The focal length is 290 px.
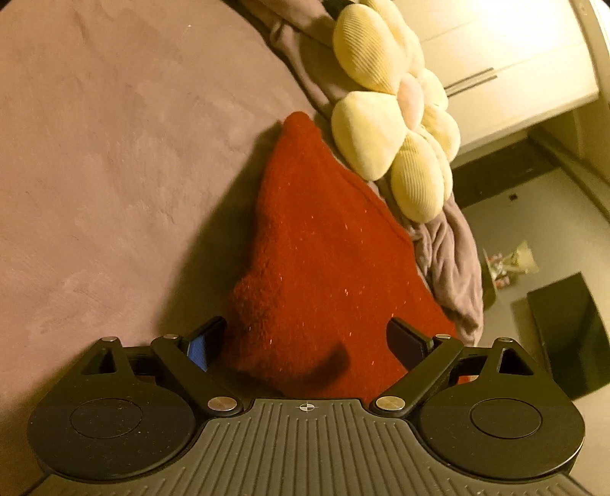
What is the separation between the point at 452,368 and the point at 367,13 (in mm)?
511

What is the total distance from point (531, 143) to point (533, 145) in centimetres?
6.5

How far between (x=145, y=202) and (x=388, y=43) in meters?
0.474

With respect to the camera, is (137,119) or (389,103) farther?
(389,103)

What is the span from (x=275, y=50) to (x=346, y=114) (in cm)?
16.6

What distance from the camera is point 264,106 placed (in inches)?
11.33

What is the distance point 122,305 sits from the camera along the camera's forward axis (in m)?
0.105

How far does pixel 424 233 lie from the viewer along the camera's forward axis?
0.556m

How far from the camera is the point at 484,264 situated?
2.023 m

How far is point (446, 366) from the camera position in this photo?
0.248ft

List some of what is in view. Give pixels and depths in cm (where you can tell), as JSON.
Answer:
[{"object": "red knitted garment", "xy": [324, 260]}, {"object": "purple bed cover", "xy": [114, 171], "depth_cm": 12.1}]

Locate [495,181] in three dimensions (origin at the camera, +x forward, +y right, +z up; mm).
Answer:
(2817, 2289, 857)

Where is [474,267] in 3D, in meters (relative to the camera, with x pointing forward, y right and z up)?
(0.622, 0.422, -0.039)

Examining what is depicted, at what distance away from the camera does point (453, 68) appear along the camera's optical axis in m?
1.445

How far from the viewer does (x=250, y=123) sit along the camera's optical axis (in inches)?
9.84

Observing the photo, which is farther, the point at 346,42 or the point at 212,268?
the point at 346,42

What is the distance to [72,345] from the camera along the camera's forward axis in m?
0.079
